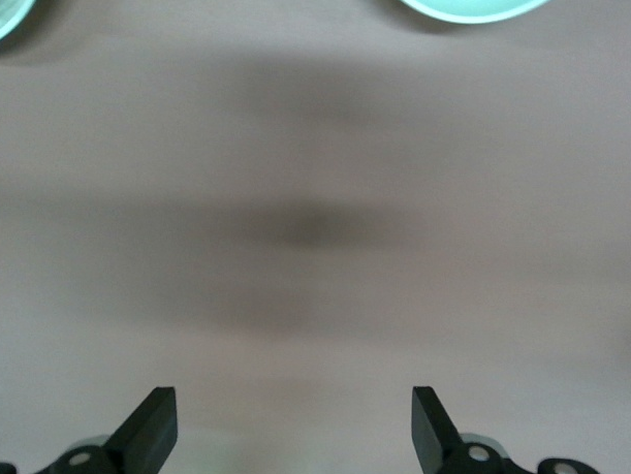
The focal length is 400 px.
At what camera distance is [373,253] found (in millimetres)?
332

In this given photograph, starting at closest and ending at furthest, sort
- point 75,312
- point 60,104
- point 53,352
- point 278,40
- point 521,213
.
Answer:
point 278,40 < point 60,104 < point 521,213 < point 75,312 < point 53,352

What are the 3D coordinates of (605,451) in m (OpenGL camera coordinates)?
(0.337, -0.250, -0.453)

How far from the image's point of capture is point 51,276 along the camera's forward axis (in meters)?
0.35

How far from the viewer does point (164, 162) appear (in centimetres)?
29.9

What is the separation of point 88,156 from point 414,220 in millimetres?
253

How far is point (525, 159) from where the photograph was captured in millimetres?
291

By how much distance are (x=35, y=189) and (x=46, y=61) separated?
10.0 centimetres

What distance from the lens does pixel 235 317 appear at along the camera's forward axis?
369 millimetres

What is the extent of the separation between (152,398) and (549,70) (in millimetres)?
296

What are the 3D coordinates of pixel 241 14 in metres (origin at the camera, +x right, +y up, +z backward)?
(-0.046, 0.139, -0.252)

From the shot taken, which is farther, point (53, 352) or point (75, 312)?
point (53, 352)

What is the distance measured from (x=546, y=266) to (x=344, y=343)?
19.1 cm

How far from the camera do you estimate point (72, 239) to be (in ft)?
1.09

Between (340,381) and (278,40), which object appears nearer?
(278,40)

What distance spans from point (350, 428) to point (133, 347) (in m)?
0.25

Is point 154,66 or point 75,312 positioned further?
point 75,312

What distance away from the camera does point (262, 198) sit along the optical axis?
311mm

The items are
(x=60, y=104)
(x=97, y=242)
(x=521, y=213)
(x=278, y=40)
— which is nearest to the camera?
(x=278, y=40)

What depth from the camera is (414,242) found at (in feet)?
1.07

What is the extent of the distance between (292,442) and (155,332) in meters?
0.21

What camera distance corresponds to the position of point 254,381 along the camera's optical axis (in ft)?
1.34

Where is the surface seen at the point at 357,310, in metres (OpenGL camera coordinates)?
(0.038, -0.067, -0.362)
